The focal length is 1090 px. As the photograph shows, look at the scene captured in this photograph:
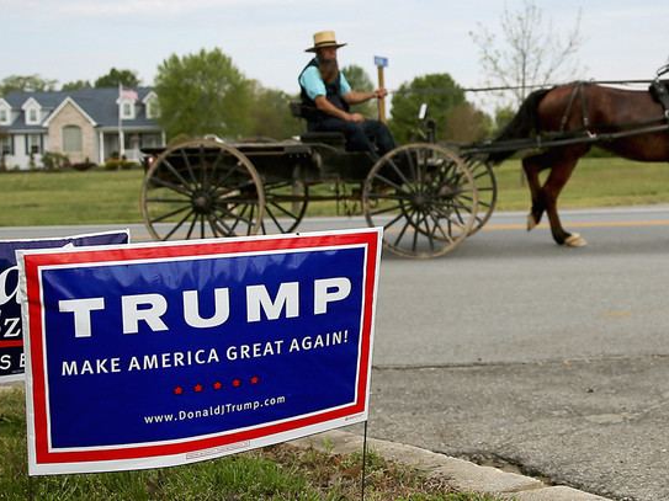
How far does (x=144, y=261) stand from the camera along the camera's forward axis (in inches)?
136

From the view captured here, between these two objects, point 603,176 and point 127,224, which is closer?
point 127,224

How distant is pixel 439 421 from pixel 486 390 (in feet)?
2.26

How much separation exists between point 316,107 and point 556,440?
21.9 feet

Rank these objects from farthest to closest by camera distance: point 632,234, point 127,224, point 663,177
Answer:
1. point 663,177
2. point 127,224
3. point 632,234

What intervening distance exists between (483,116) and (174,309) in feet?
114

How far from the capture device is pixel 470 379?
6505 millimetres

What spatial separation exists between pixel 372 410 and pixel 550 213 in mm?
7052

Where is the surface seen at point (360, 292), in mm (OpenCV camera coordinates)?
(94, 152, 3947)

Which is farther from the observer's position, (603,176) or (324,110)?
(603,176)

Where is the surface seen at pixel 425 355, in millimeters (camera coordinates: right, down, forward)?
(606, 696, 7210)

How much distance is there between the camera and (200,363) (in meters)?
3.61

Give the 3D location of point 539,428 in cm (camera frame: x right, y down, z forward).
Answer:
(102, 89, 539)

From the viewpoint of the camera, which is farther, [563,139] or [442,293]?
[563,139]

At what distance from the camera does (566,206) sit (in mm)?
19122

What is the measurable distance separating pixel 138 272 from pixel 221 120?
230ft

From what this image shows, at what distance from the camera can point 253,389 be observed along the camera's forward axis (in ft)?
12.2

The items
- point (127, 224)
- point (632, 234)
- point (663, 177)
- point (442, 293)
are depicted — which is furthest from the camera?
point (663, 177)

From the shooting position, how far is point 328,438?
5118mm

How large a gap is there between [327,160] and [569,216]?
6.27 m

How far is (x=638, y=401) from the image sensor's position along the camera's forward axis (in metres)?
5.84

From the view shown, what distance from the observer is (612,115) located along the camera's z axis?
12239 mm

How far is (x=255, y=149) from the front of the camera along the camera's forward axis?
1146 centimetres
